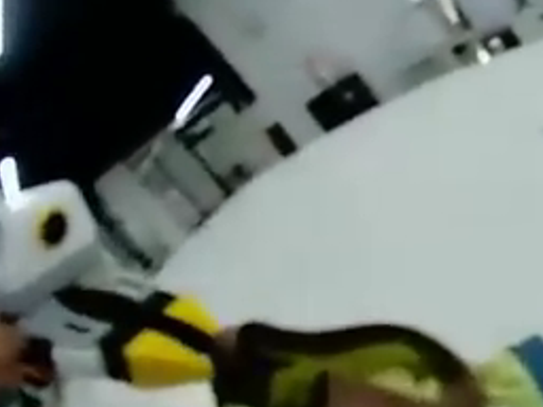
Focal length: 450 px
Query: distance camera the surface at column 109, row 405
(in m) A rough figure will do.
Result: 0.67 meters.
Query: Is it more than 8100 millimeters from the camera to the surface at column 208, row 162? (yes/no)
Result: No.
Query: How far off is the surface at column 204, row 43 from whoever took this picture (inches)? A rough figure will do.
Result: 141 inches.
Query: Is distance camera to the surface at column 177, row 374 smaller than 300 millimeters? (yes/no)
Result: Yes.
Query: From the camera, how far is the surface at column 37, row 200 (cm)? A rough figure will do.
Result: 27 centimeters.
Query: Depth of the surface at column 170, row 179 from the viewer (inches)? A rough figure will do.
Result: 231 inches.
